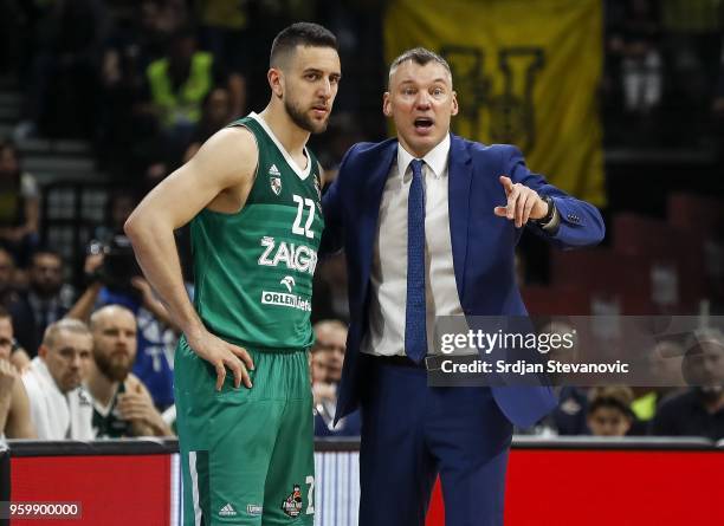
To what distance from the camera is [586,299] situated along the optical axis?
80.7 ft

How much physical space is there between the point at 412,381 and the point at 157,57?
16154 mm

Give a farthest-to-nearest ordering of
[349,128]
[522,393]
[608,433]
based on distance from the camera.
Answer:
[349,128]
[608,433]
[522,393]

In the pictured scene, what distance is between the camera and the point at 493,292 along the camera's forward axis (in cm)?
925

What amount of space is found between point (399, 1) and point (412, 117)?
15238 mm

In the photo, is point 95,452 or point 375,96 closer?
point 95,452

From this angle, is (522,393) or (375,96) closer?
(522,393)

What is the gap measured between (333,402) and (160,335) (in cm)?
221

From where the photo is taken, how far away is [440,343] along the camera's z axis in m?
9.20

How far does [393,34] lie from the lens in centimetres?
2455

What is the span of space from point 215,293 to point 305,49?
31.9 inches

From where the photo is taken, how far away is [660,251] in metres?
25.2

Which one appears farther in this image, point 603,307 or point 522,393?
point 603,307

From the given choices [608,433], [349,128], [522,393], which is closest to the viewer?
[522,393]

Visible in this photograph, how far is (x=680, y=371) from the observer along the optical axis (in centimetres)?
1066

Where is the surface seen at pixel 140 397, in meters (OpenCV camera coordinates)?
(-1.07, 0.65, 14.11)

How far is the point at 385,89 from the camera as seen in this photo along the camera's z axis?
25.5 meters

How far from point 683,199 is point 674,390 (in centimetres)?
1018

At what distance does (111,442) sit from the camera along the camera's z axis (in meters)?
10.7

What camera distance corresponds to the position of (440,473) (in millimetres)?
9227

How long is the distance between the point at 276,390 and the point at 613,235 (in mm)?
17231

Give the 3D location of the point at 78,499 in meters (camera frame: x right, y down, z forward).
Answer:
(-1.02, 0.85, 10.54)

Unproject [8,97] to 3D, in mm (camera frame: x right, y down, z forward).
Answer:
(-3265, -1531, 27156)
